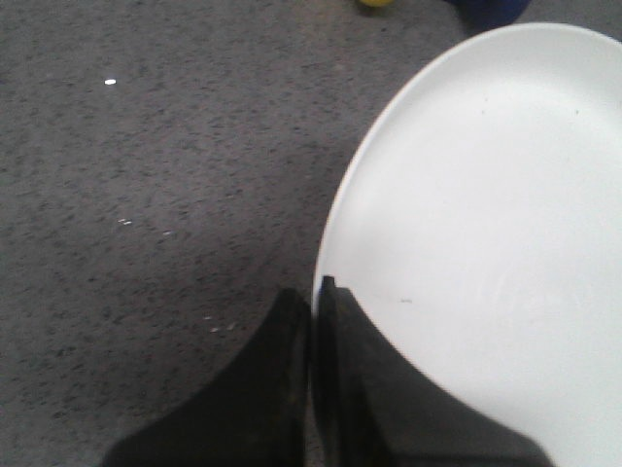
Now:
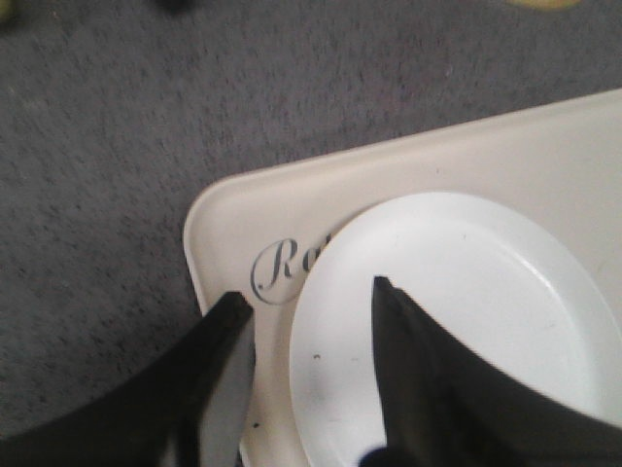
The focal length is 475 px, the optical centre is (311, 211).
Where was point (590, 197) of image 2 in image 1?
out of view
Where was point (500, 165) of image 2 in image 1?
out of view
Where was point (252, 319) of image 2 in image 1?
on the gripper
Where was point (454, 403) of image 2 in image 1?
on the gripper
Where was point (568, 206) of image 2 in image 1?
out of view
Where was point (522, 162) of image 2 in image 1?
out of view
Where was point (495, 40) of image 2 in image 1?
out of view
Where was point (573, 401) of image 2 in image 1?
out of view
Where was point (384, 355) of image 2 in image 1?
on the gripper
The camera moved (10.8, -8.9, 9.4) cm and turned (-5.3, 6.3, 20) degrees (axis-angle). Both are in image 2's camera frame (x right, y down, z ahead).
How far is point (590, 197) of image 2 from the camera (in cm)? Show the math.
Same point in image 1: out of view, so can't triangulate
Depth ≈ 31.3 cm
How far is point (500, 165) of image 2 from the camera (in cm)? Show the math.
Same point in image 1: out of view, so can't triangulate
Depth ≈ 30.5 cm
